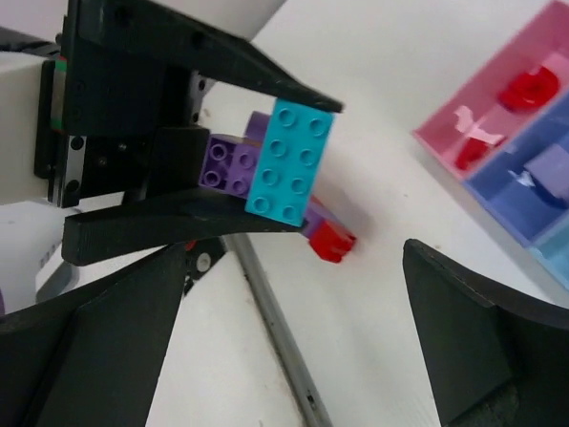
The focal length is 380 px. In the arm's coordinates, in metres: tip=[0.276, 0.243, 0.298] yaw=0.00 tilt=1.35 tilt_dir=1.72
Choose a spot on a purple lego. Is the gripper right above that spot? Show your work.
Purple lego: at (555, 169)
Going straight down, the gripper lands at: (466, 319)
Error right in the picture ~ 0.102 m
Error up in the picture ~ 0.110 m
Picture right, in the arm's axes = (cos(yaw), sin(yaw)) = (cos(0.00), sin(0.00)) = (1.000, 0.000)
Picture up, in the arm's axes = (-sin(yaw), cos(yaw)) = (0.000, 1.000)
Move = error right * picture right + error up * picture up = 0.102 * (1.000, 0.000) + 0.110 * (0.000, 1.000) = (0.102, 0.110) m
Goal = tip + move = (0.276, 0.243) + (0.102, 0.110) = (0.378, 0.353) m
Length of the move = sqrt(0.102**2 + 0.110**2) = 0.150 m
Lined up (within 0.02 m)? 0.150 >= 0.02, so no
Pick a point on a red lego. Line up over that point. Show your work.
Red lego: at (331, 241)
Going straight down, the gripper lands at: (466, 319)
Error right in the picture ~ -0.109 m
Error up in the picture ~ 0.083 m
Picture right, in the arm's axes = (cos(yaw), sin(yaw)) = (cos(0.00), sin(0.00)) = (1.000, 0.000)
Picture up, in the arm's axes = (-sin(yaw), cos(yaw)) = (0.000, 1.000)
Move = error right * picture right + error up * picture up = -0.109 * (1.000, 0.000) + 0.083 * (0.000, 1.000) = (-0.109, 0.083) m
Goal = tip + move = (0.276, 0.243) + (-0.109, 0.083) = (0.167, 0.326) m
Length of the move = sqrt((-0.109)**2 + 0.083**2) = 0.137 m
Lined up already (within 0.02 m)? 0.137 >= 0.02, so no
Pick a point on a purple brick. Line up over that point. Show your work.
Purple brick: at (242, 168)
Going straight down, the gripper lands at: (466, 319)
Error right in the picture ~ -0.052 m
Error up in the picture ~ 0.063 m
Picture right, in the arm's axes = (cos(yaw), sin(yaw)) = (cos(0.00), sin(0.00)) = (1.000, 0.000)
Picture up, in the arm's axes = (-sin(yaw), cos(yaw)) = (0.000, 1.000)
Move = error right * picture right + error up * picture up = -0.052 * (1.000, 0.000) + 0.063 * (0.000, 1.000) = (-0.052, 0.063) m
Goal = tip + move = (0.276, 0.243) + (-0.052, 0.063) = (0.224, 0.306) m
Length of the move = sqrt((-0.052)**2 + 0.063**2) = 0.082 m
Lined up already (within 0.02 m)? 0.082 >= 0.02, so no
